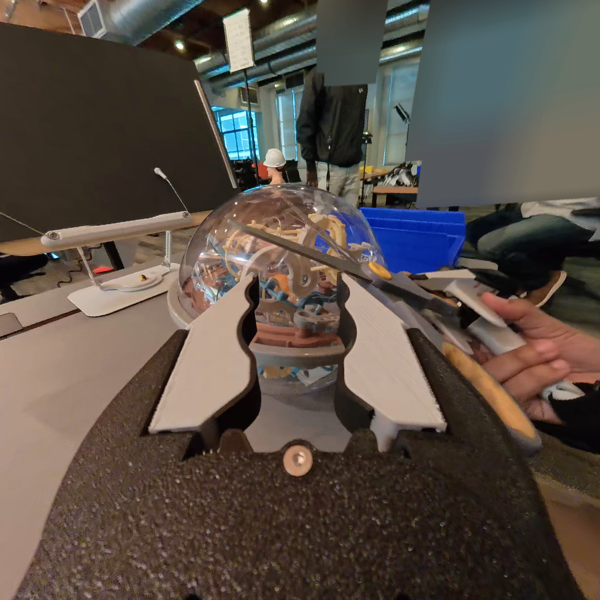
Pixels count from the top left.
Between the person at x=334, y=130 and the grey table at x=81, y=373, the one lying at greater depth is the person.
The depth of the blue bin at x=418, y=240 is 0.438 m.
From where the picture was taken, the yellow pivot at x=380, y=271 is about 0.146 m away.
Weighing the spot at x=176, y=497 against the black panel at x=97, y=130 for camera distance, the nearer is the spot at x=176, y=497.
